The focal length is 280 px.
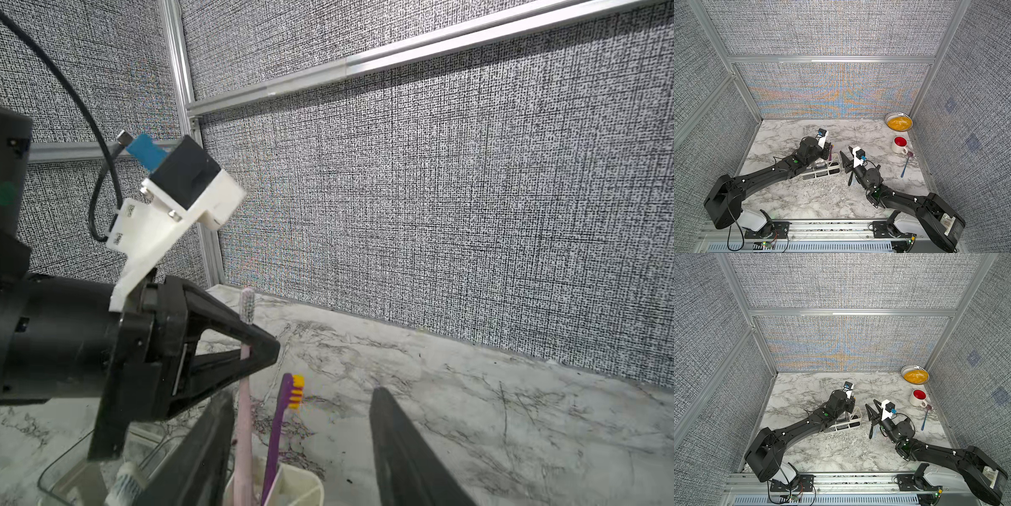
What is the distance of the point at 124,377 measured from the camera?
11.1cm

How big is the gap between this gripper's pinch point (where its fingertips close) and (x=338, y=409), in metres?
0.379

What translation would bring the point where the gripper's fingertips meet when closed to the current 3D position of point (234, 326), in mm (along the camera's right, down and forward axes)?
(-53, -6, 76)

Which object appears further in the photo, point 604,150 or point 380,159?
point 380,159

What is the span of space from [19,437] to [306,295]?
0.550m

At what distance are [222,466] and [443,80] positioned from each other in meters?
0.544

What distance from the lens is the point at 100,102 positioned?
552 millimetres

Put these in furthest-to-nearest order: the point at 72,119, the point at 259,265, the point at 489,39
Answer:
the point at 259,265
the point at 72,119
the point at 489,39

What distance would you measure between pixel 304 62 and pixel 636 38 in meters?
0.474

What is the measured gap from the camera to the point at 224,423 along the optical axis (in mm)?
82

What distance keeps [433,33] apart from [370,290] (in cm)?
43.2

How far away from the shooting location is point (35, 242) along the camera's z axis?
48.3 centimetres

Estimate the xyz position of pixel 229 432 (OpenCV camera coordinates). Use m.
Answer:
(-0.035, 0.054, 0.088)

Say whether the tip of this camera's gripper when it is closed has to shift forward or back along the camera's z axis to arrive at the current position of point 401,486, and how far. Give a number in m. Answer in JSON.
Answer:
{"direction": "back", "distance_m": 0.022}

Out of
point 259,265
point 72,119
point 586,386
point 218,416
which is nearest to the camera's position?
point 218,416

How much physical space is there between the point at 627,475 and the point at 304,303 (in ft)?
1.835

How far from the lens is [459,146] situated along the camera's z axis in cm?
48.9

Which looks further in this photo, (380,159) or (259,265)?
(259,265)

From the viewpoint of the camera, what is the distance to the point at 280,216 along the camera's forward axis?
27.49 inches

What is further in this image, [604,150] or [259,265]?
[259,265]

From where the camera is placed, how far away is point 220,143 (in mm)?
730

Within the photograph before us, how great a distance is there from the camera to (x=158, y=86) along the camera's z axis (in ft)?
2.167

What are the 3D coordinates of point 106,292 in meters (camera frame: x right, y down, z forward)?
(-0.129, 0.020, 0.142)

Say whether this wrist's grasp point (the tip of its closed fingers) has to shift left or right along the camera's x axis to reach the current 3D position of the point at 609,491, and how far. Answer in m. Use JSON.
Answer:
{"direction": "right", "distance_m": 0.287}

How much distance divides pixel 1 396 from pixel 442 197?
0.549 metres

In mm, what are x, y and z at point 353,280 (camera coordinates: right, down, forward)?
(30, 58, 648)

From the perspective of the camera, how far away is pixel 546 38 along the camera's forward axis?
0.409 meters
